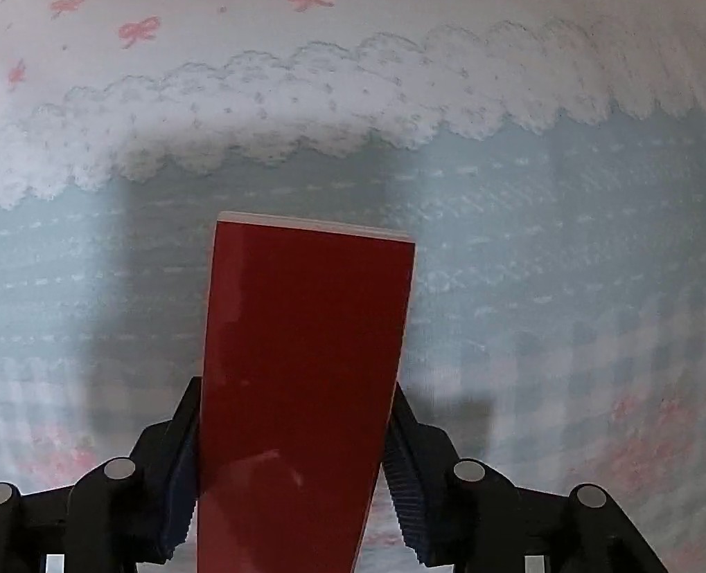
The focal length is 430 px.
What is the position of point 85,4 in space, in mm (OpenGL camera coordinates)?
(-85, 95, -97)

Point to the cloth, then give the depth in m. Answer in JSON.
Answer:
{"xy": [19, 302], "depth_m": 0.102}

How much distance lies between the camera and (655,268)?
0.11m

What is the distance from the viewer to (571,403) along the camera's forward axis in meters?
0.11

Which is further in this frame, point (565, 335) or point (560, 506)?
point (565, 335)

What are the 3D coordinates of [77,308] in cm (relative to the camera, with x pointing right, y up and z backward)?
(-7.8, -0.6, -10.3)

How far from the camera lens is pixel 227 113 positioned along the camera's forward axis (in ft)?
0.33

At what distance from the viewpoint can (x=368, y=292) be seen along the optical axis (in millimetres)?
85

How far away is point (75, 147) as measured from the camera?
0.10 m

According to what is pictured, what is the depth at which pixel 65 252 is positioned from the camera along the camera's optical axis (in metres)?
0.10

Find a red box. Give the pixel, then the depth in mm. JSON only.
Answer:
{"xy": [297, 411], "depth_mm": 87}

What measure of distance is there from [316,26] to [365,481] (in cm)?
11.6

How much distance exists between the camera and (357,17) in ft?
0.33

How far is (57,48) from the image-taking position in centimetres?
9.8

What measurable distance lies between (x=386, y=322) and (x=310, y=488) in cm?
4.1

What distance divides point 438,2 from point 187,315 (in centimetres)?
11.3

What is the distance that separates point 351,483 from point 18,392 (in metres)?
0.11

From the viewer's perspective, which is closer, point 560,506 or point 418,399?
point 560,506

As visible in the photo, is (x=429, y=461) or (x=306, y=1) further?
(x=306, y=1)
